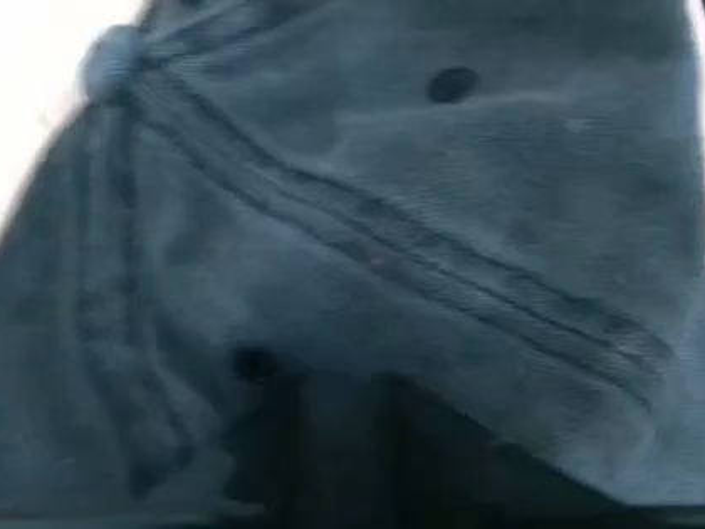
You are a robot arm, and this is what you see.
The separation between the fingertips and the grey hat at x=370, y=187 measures 4.5 cm.
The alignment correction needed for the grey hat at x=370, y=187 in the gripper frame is 0.5 cm right and 4.0 cm up.
